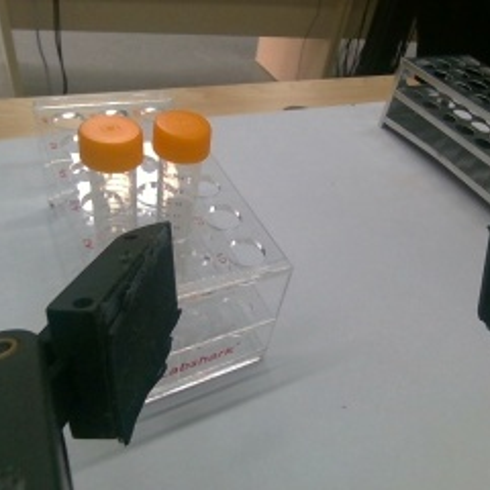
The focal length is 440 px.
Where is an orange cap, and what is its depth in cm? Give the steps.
Position in the image: (111, 133)
Edges: (78, 143), (141, 143)
Span in pixels = 141 - 78 = 63 px
Real span ≈ 2.0 cm
Distance = focal length · real span / span in pixels = 440 · 2.0 / 63 = 14.0 cm
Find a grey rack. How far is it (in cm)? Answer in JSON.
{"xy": [431, 113], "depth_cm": 41.4}
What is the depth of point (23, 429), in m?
0.050
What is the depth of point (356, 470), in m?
0.202
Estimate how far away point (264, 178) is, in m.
0.356
